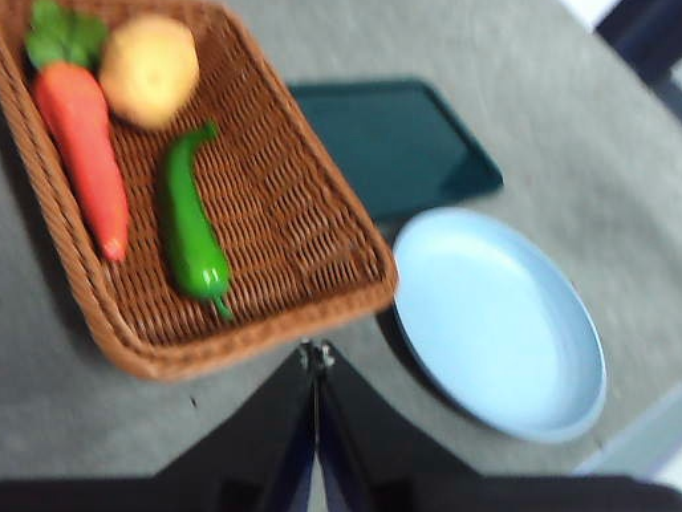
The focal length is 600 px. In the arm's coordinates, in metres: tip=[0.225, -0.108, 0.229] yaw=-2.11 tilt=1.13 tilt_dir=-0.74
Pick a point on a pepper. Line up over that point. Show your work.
Pepper: pixel (190, 220)
Going straight down, the gripper lands: below the picture
Gap right in the picture ≈ -0.012 m
Gap up in the picture ≈ 0.186 m
Picture right, in the arm's axes = (cos(yaw), sin(yaw)) = (cos(-2.11), sin(-2.11)) = (-0.513, -0.858)
Picture up, in the arm's axes = (-sin(yaw), cos(yaw)) = (0.858, -0.513)
Move = gap right × picture right + gap up × picture up = -0.012 × (-0.513, -0.858) + 0.186 × (0.858, -0.513) = (0.166, -0.085) m
Goal = tip + move = (0.225, -0.108) + (0.166, -0.085) = (0.391, -0.193) m
Distance to move = √(0.166² + (-0.085)²) = 0.186 m
Already lined up (within 0.02 m)? 0.186 ≥ 0.02, so no
